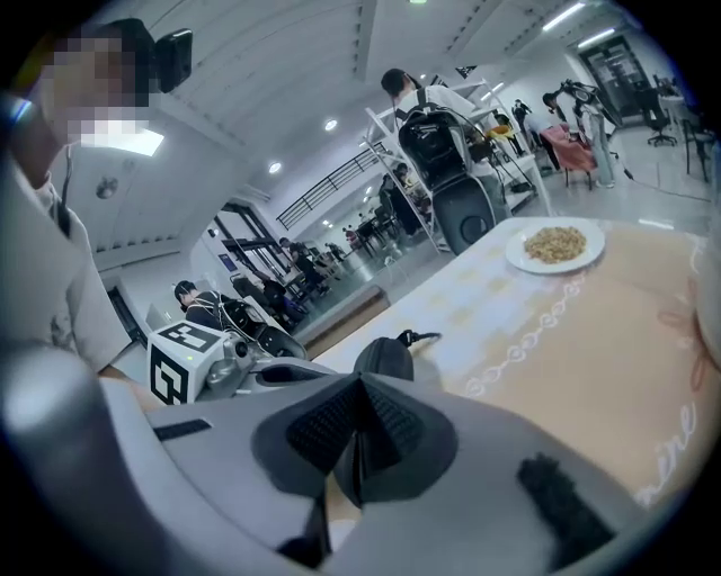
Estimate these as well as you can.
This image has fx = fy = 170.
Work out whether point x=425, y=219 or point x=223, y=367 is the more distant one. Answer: Point x=425, y=219
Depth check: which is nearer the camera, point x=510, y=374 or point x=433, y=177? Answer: Point x=510, y=374
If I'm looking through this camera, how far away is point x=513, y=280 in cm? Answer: 18.8 cm
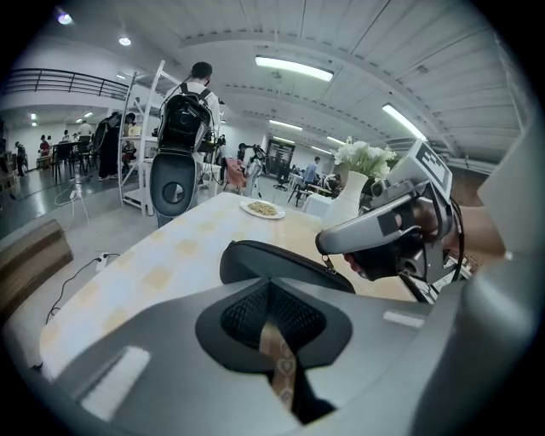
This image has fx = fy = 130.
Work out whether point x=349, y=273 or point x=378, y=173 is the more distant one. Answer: Point x=378, y=173
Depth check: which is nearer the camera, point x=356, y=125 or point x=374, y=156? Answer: Point x=374, y=156
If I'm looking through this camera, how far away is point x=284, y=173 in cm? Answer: 456.6 cm
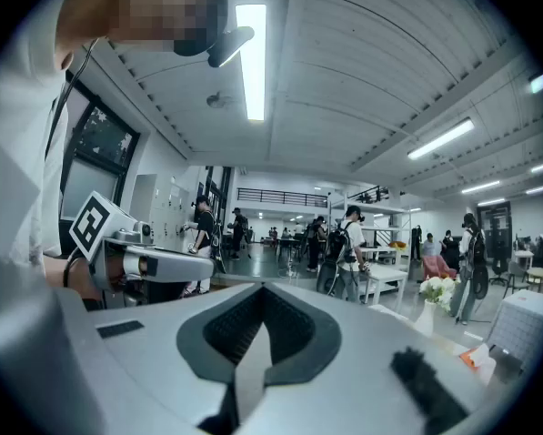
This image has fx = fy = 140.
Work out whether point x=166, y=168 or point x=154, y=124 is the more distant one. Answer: Point x=166, y=168
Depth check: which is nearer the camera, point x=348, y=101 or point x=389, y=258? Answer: Point x=348, y=101
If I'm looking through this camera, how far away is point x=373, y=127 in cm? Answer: 163.4 cm
